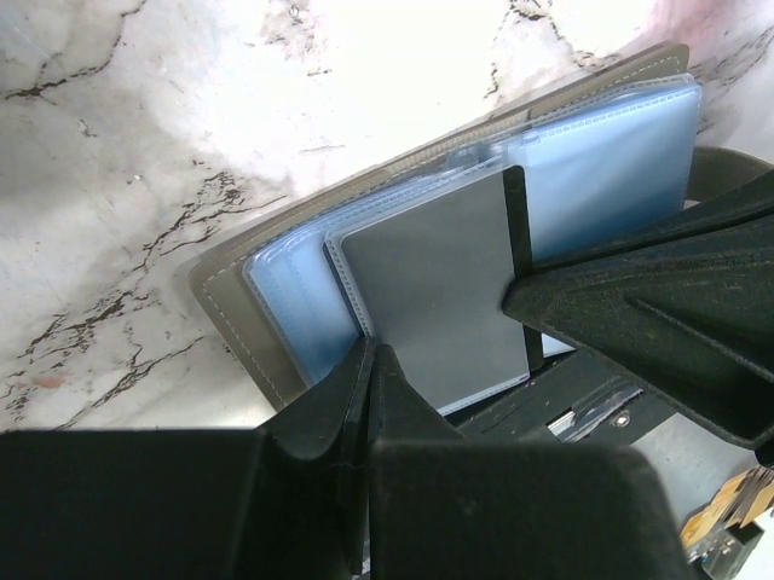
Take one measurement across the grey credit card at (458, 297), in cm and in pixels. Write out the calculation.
Actual size ≈ 4.8 cm
Edges: (374, 332), (513, 276)
Apparent size = √((513 - 374)² + (332 - 276)²) = 150 px
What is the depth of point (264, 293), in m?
0.124
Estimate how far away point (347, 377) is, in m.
0.108
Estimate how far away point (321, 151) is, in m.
0.117
